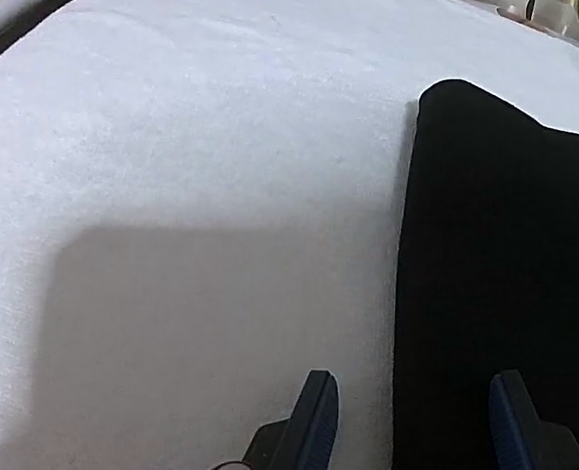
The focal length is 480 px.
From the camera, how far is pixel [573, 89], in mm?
Close to 320 mm.
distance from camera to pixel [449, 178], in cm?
Roughly 18.4 cm from the viewpoint.
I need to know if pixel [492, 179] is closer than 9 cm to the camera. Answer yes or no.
no
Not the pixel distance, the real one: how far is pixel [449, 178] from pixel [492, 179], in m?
Roughly 0.020 m in a straight line.
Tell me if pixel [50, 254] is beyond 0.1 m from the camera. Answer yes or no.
yes
